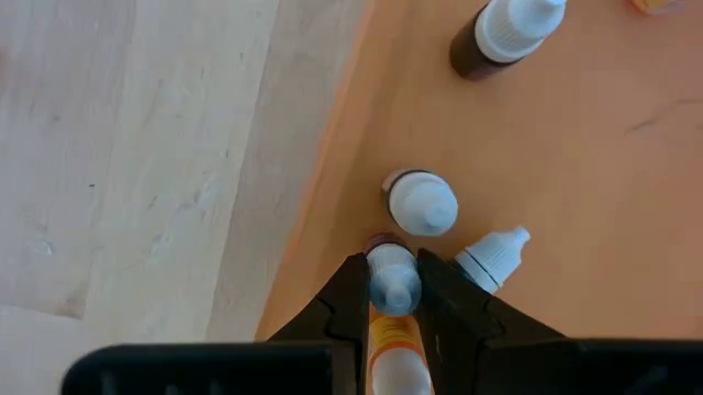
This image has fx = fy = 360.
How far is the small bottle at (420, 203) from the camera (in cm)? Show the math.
Actual size ~ 2.0 cm
Edges: (388, 203), (457, 203)
Size in pixels = 457 - 388 = 69 px
Depth = focal length * actual size / size in pixels = 360 * 2.0 / 69 = 10.4 cm
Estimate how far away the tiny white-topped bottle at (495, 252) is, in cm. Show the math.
Actual size ~ 1.4 cm
Edges: (483, 237), (512, 271)
Size in pixels = sqrt((512 - 483)**2 + (271 - 237)**2) = 45 px
Depth = focal length * actual size / size in pixels = 360 * 1.4 / 45 = 11.2 cm
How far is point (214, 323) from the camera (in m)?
0.14
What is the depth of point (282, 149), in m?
0.13
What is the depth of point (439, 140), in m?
0.13
